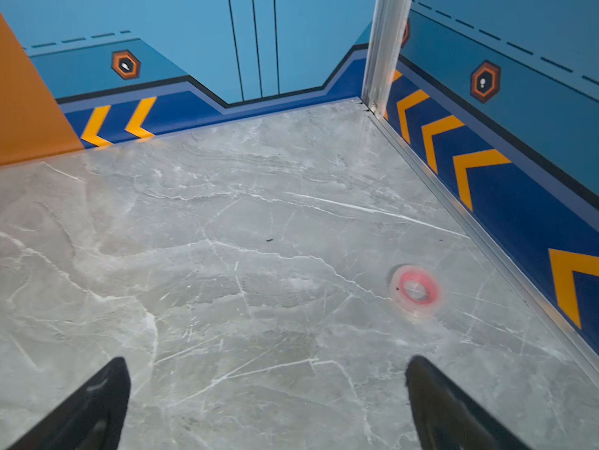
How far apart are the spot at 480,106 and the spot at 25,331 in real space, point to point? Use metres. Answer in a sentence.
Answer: The real-world distance between the spot at 480,106 and the spot at 25,331 is approximately 0.59 metres.
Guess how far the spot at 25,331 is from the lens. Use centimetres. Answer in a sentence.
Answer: The distance from the camera to the spot at 25,331 is 27 centimetres.
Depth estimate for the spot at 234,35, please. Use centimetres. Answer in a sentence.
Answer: From where the picture was taken, the spot at 234,35 is about 45 centimetres away.
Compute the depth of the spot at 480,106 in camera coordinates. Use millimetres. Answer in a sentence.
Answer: In camera coordinates, the spot at 480,106 has a depth of 382 millimetres.
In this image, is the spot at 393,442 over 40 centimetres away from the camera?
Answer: no
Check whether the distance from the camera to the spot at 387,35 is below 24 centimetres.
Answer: no
